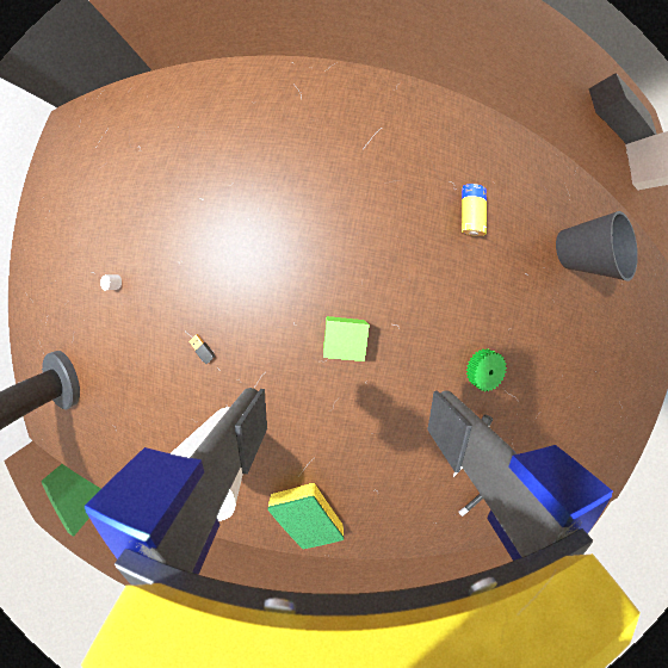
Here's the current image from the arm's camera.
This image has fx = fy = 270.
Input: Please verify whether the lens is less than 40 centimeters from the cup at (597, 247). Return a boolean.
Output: true
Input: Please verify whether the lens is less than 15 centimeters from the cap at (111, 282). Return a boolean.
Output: false
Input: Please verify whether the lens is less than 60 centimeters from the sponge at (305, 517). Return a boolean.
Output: true
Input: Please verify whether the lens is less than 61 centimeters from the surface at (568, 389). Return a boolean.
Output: true
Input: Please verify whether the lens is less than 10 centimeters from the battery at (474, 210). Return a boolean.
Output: false
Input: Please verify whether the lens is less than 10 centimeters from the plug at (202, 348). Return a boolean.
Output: false
